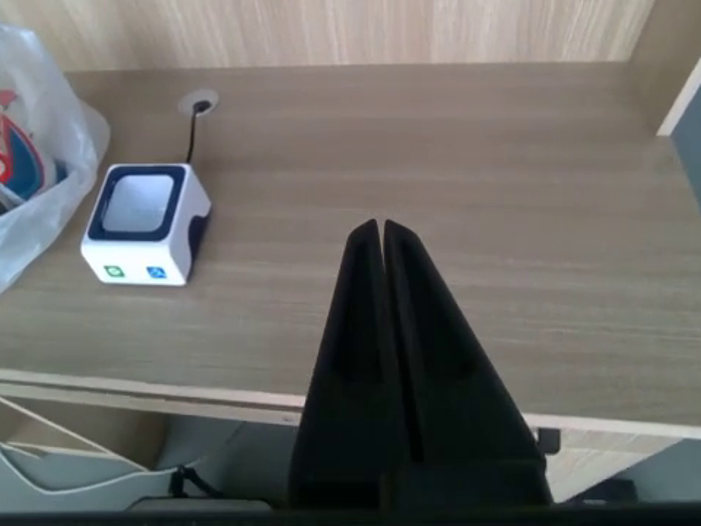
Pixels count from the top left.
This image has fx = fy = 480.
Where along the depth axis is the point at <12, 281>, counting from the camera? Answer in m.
0.495 m.
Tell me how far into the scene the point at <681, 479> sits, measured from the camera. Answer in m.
1.042 m.
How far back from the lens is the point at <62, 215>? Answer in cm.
51.5 cm.
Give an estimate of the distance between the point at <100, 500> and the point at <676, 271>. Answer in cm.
118.7 cm.
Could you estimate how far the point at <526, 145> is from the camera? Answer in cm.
56.8 cm.
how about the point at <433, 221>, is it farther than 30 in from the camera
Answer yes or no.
No.
